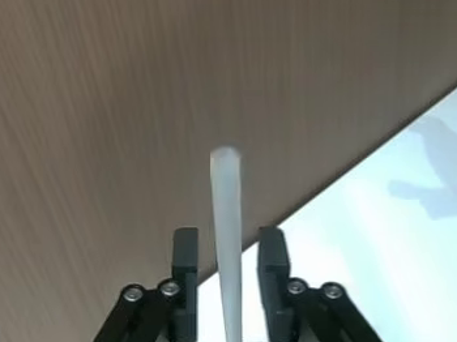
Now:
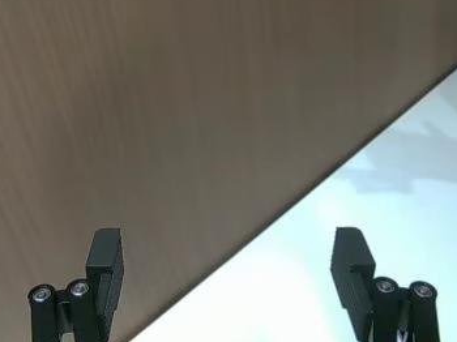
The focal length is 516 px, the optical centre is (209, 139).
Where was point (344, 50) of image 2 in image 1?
[388, 32]
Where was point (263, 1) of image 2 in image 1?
out of view
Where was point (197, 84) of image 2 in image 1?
[239, 65]
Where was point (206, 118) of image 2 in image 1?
[246, 100]
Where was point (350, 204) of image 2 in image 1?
[385, 191]
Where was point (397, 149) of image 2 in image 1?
[435, 136]
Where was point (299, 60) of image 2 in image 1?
[343, 42]
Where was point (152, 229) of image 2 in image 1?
[185, 210]
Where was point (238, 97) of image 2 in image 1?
[279, 79]
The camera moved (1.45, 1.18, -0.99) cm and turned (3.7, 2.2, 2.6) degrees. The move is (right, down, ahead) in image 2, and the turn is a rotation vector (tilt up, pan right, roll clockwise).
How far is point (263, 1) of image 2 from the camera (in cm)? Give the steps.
Match in image 1: out of view, so can't triangulate
Depth by eye ≈ 41.9 cm
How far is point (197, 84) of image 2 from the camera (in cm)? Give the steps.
Match in image 1: (239, 65)
Lens distortion: small
With the camera's turn undone = (239, 65) rotated by (-3.7, -2.2, -2.6) degrees = (216, 98)
Shift in x = 216 - 197 = 19 px
Pixels from centre = 216 - 209 = 7 px
Depth = (focal length * move right - pixels from centre * move ahead) / shift = (516 * 1.45 - 7 * (-0.99)) / 19 = (748.2 - (-6.93)) / 19 = 755.13 / 19 = 39.7 cm
